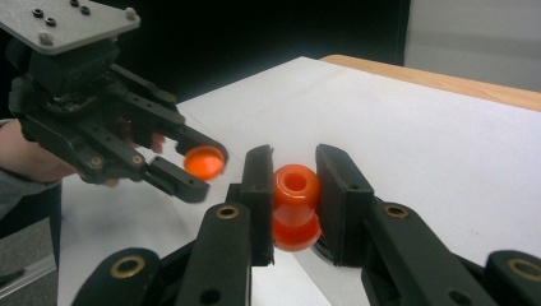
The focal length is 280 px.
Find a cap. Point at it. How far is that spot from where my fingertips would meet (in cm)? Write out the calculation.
Where the fingertips would meet: pixel (291, 168), depth ≈ 11.2 cm
Cap: pixel (203, 163), depth ≈ 18.7 cm
Forward = object depth − fingertip depth = 18.7 − 11.2 = 7.5 cm
Right of the fingertips ≈ -5.4 cm
Down from the fingertips ≈ 0.1 cm
Total distance = √(forward² + right² + down²) = √(7.5² + (-5.4)² + 0.1²) = 9.2 cm
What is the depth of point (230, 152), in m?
0.36
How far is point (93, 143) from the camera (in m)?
0.17
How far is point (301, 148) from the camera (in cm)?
33.7
